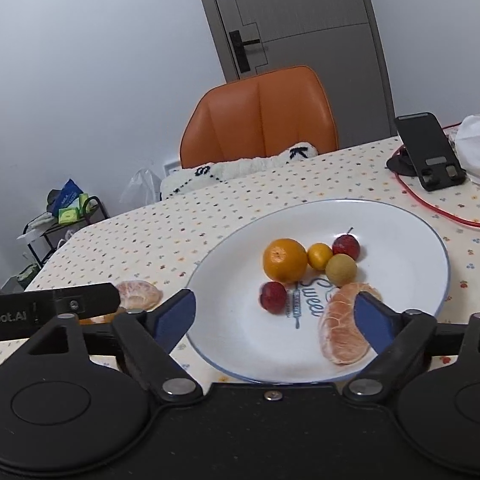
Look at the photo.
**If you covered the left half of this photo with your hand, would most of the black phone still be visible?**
yes

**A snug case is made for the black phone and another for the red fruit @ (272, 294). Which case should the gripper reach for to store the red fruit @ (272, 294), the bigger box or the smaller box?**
the smaller box

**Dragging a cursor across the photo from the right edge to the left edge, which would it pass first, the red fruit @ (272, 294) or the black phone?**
the black phone

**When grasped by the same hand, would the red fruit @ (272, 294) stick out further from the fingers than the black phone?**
no

